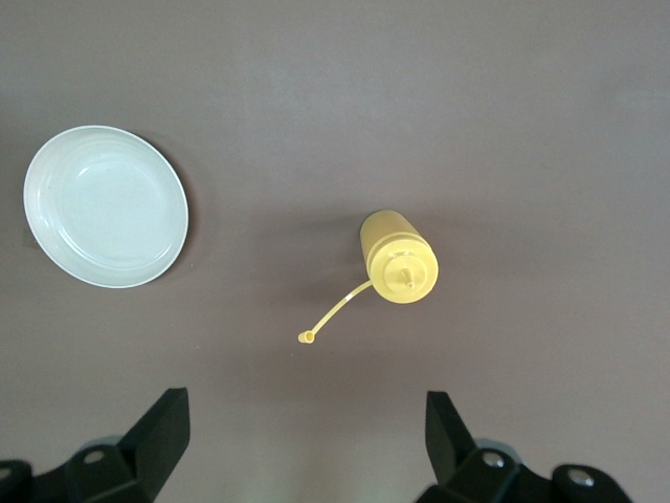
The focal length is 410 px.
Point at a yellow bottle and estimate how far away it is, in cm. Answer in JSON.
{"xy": [401, 261], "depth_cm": 35.2}
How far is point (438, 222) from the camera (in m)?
0.517
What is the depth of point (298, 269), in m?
0.534
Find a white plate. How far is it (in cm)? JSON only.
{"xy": [106, 199], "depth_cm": 50.6}
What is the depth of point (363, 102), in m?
0.481
